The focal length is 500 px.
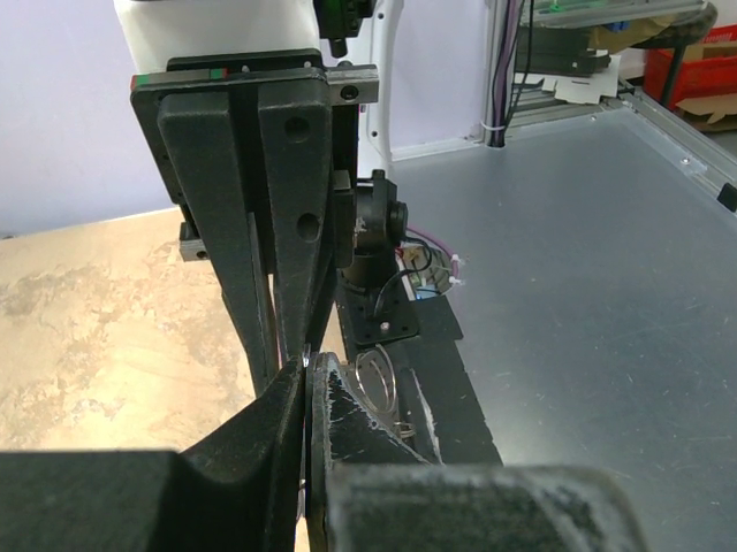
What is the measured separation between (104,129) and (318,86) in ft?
2.25

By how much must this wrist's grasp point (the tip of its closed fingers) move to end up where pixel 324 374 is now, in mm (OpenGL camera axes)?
(5, 1, 23)

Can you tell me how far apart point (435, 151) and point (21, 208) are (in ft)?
2.22

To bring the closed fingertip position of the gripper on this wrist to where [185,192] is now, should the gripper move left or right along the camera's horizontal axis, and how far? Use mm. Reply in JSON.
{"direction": "left", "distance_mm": 42}

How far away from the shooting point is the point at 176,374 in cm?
52.1

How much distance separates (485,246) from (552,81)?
0.49 metres

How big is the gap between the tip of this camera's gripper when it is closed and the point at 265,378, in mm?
31

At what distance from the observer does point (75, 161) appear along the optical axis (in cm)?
72.8

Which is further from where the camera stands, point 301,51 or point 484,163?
point 484,163

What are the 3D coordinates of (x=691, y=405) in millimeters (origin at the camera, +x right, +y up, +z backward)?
(290, -117, -457)

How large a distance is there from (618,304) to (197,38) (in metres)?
0.52

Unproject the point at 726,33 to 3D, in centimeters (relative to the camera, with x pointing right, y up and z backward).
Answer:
(181.4, 123.3, -261.2)

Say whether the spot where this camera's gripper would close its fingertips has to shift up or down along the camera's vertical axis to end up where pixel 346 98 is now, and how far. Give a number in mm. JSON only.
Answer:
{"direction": "up", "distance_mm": 85}

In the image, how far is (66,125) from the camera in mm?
689

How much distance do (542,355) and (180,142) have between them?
1.457 ft

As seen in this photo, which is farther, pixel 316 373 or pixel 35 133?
pixel 35 133

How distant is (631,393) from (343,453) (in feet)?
1.54

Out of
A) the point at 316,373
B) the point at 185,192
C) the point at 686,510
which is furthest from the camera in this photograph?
the point at 686,510

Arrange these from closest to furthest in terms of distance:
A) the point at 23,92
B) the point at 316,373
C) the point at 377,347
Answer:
the point at 316,373 < the point at 377,347 < the point at 23,92

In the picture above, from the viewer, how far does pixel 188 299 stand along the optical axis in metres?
0.60

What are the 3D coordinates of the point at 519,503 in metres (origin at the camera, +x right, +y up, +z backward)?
(0.010, -0.015, -0.033)

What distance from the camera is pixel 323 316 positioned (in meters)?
0.20

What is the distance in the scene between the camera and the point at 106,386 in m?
0.51

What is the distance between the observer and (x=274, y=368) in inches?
6.76

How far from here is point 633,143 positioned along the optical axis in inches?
30.90

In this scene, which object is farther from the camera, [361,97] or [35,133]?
[35,133]

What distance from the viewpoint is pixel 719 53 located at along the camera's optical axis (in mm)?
2452
